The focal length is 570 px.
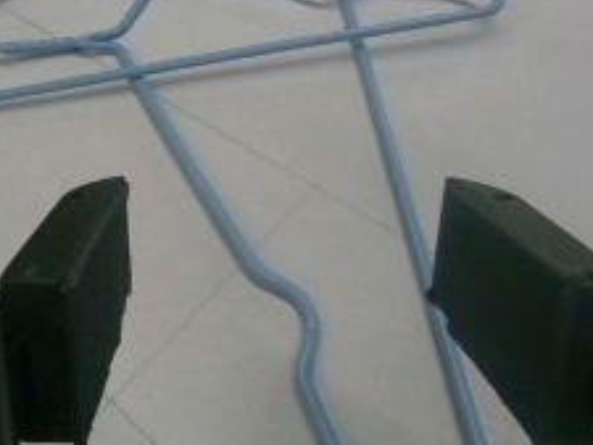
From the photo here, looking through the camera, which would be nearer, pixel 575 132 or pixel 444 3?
pixel 575 132

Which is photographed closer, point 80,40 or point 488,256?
point 488,256

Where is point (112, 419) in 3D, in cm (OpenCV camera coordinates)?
(-5.0, 5.3, 15.2)

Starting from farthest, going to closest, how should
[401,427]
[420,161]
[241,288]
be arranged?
[420,161] → [241,288] → [401,427]

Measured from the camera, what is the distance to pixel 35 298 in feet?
0.212

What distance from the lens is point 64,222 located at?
0.077 metres

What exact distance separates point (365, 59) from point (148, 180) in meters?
0.097

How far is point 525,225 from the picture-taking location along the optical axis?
0.282 ft

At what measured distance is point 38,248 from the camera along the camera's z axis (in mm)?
72

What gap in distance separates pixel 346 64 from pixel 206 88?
0.184 feet

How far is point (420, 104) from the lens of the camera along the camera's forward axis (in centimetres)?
21.3

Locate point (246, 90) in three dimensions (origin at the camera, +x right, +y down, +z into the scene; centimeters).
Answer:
(-2.0, -5.1, 22.0)

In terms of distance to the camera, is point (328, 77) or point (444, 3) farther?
point (444, 3)

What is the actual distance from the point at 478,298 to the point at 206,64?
16.9 centimetres

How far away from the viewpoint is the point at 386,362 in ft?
0.524

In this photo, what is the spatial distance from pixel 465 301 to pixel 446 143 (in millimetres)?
115

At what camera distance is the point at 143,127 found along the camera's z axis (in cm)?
21.2

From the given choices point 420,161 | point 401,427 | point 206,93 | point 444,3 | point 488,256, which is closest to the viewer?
point 488,256

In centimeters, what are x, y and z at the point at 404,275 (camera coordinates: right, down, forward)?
(3.1, 1.5, 17.4)

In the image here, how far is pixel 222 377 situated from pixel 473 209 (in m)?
0.092

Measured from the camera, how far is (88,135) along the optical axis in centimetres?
21.1

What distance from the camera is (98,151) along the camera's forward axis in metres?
0.206

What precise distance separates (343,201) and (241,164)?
0.127 ft
